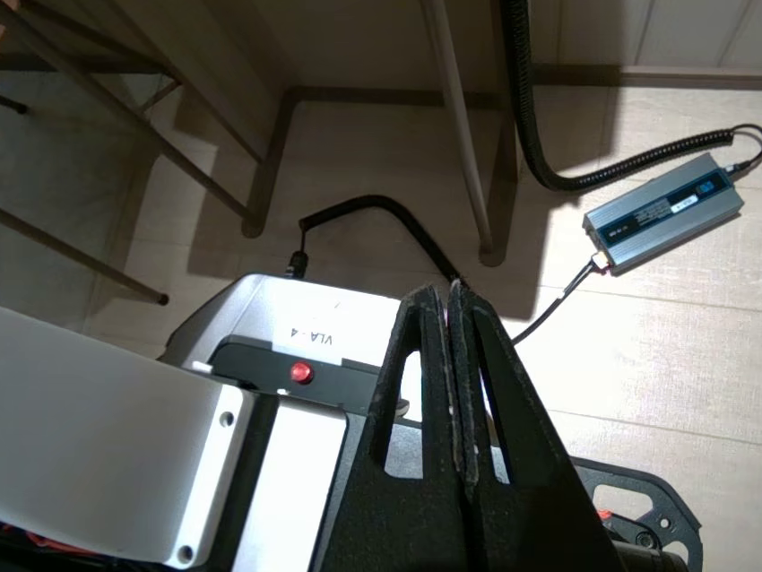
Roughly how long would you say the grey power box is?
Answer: 22.5 cm
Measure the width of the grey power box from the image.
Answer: 10.8 cm
